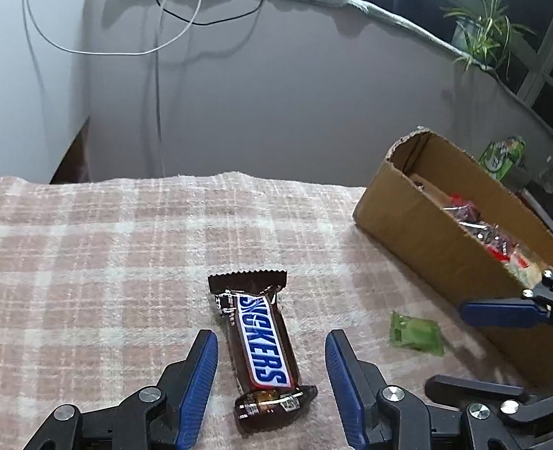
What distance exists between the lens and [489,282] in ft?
0.544

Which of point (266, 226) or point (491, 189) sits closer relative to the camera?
point (266, 226)

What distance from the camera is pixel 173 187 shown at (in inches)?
8.25

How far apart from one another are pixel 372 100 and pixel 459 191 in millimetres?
409

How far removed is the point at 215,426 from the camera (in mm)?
111

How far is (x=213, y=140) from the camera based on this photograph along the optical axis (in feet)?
2.069

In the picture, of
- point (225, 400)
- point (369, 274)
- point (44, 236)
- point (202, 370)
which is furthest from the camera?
point (369, 274)

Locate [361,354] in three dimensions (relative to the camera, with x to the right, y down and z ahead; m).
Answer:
(0.050, 0.074, 0.156)

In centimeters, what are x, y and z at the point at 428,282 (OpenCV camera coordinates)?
(12.0, 4.2, 21.0)

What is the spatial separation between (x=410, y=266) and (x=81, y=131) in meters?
0.641

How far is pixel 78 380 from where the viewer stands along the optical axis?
105 millimetres

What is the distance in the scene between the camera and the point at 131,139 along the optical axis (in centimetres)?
58.0

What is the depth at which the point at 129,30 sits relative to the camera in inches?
16.28

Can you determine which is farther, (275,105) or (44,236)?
(275,105)

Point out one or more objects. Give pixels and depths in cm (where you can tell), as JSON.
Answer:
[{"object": "checked cloth", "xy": [58, 287], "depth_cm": 13.4}, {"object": "potted plant", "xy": [478, 32]}]

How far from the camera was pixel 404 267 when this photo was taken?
21.8 cm

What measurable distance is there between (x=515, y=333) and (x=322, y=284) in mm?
163

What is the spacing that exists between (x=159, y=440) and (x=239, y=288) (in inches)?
3.80
